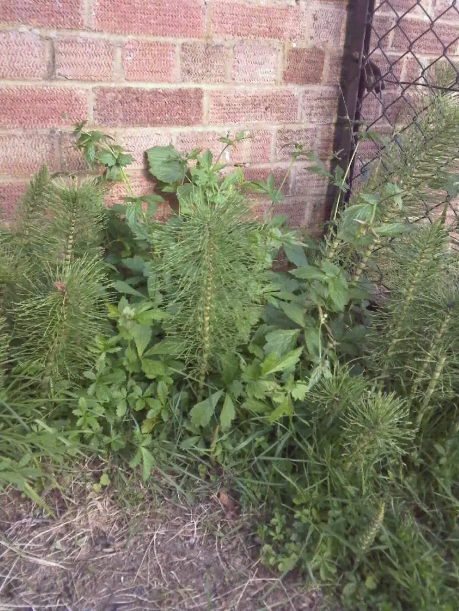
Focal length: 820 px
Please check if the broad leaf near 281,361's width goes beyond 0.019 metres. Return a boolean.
true
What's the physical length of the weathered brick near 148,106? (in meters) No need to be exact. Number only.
0.2
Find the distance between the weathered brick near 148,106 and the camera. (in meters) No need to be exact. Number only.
1.6
